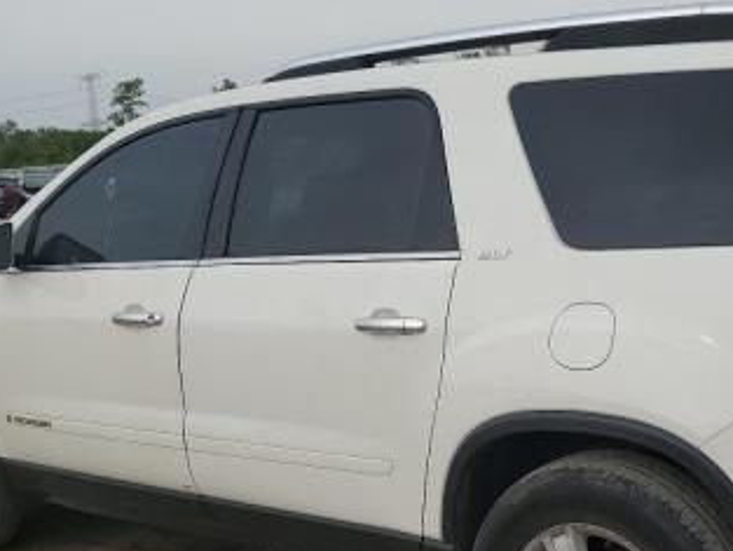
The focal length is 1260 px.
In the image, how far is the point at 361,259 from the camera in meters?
3.53

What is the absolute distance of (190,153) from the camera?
4.23m

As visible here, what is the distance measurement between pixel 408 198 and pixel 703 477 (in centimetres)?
119

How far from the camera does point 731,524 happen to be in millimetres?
2737

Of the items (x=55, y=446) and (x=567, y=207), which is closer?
(x=567, y=207)

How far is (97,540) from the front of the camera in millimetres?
5346

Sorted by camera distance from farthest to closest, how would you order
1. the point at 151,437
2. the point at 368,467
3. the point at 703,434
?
the point at 151,437, the point at 368,467, the point at 703,434

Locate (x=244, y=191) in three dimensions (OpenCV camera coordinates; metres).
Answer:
(-0.37, -0.26, 3.98)

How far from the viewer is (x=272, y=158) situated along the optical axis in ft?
12.9

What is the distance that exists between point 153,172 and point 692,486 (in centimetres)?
225

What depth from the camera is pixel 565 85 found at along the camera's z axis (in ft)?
10.6

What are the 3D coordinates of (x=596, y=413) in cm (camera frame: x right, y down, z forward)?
(54, 32, 291)

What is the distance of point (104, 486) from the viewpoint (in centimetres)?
441

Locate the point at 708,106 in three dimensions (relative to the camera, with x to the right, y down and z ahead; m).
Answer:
(0.81, -0.40, 2.95)

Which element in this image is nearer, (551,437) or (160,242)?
(551,437)

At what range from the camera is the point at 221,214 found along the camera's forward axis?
4013 mm

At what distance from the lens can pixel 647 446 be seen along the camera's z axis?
283cm

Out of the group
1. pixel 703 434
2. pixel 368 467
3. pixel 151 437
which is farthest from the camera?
pixel 151 437

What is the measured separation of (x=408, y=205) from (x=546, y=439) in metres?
0.77

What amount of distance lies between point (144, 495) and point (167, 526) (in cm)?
14

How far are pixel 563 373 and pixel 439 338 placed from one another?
1.35ft

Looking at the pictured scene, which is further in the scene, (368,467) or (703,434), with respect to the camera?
(368,467)

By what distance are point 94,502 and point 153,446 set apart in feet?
1.76
